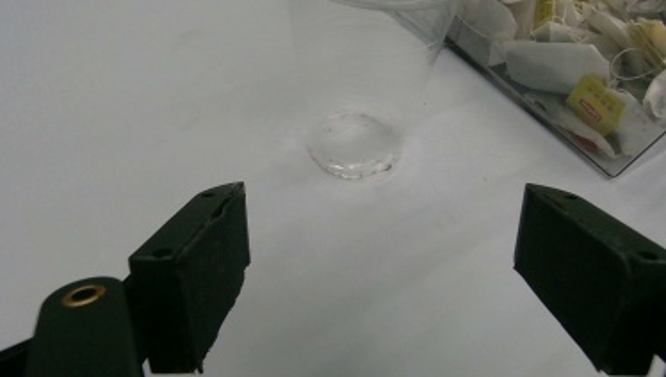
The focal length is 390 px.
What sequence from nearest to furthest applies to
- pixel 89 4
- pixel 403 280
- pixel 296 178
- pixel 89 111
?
1. pixel 403 280
2. pixel 296 178
3. pixel 89 111
4. pixel 89 4

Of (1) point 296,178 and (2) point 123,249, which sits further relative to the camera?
(1) point 296,178

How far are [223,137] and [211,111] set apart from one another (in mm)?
23

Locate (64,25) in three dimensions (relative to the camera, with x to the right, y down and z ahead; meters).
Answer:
(-0.178, -0.108, 0.260)

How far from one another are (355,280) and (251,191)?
0.07m

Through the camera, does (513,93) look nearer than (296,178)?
No

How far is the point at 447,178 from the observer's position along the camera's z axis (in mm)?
194

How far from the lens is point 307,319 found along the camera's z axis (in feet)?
0.49

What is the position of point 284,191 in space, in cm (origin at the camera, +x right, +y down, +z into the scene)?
(-2.3, 0.1, 18.5)

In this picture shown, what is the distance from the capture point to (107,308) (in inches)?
2.39

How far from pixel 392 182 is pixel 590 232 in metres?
0.12

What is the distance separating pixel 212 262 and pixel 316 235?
94 mm

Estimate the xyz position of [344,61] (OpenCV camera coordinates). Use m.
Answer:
(0.004, -0.044, 0.132)

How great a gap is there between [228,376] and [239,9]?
0.808ft

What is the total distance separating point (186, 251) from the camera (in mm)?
68

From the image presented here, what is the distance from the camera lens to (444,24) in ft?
0.42

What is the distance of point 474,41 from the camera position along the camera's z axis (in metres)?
0.24

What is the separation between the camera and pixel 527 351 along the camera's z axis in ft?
0.47

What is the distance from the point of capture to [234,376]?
13.6 cm

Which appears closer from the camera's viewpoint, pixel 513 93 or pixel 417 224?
pixel 417 224

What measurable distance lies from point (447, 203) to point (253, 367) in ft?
0.36

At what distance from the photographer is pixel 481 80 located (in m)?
0.24

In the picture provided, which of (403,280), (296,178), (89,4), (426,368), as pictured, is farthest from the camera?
(89,4)
